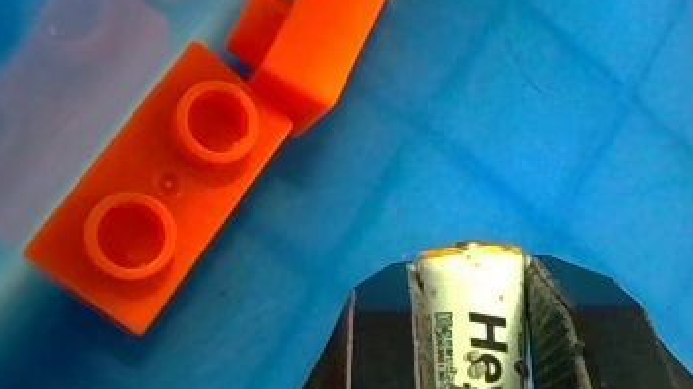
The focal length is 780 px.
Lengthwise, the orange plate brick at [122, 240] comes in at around 1.2 inches.
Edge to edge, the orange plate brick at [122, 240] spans 0.6 inches.
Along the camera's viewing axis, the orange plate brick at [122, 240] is 3.5 inches out.
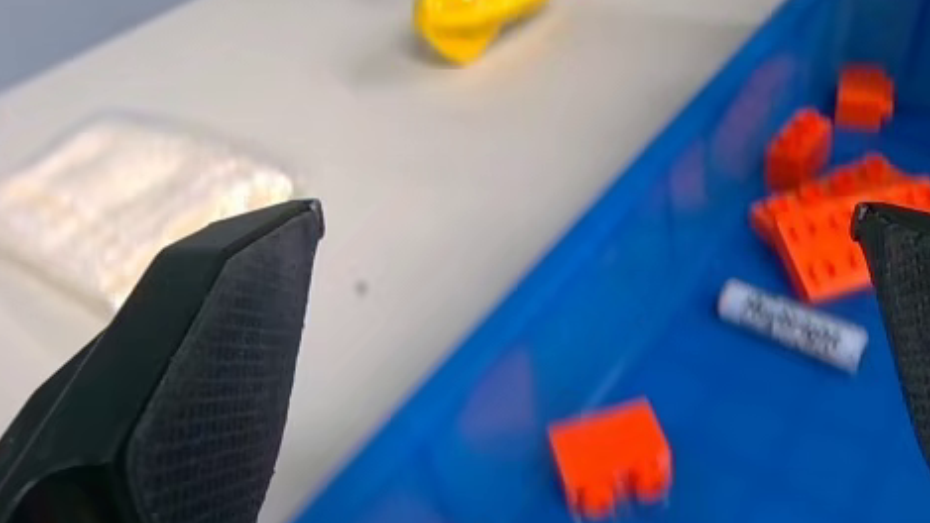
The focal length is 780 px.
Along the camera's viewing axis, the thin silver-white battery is 9.5 inches out.
